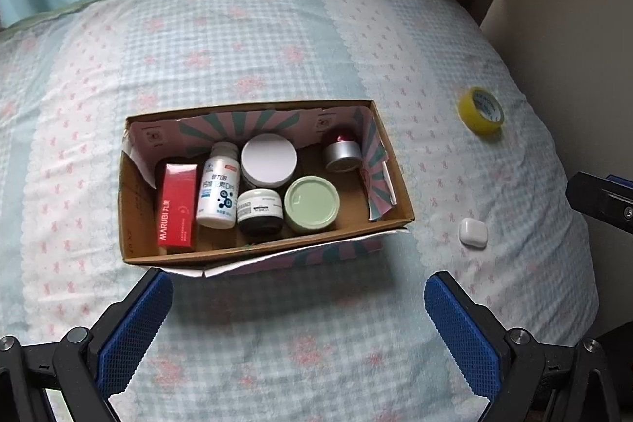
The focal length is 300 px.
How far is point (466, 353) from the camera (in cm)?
7.3
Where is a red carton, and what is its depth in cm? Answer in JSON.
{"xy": [179, 182], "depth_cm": 34.4}
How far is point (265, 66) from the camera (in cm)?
47.9
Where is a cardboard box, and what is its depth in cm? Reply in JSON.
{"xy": [377, 208], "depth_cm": 38.0}
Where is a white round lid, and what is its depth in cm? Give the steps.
Location: (268, 157)
Edge pixels: (241, 160), (296, 160)
Span in the image = 296 - 241 = 55 px
True span ≈ 6.8 cm
Depth = focal length × true span / span in the image = 300 × 6.8 / 55 = 37.1 cm
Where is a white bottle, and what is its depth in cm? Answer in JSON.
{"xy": [217, 204], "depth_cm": 33.7}
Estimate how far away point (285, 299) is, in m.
0.352
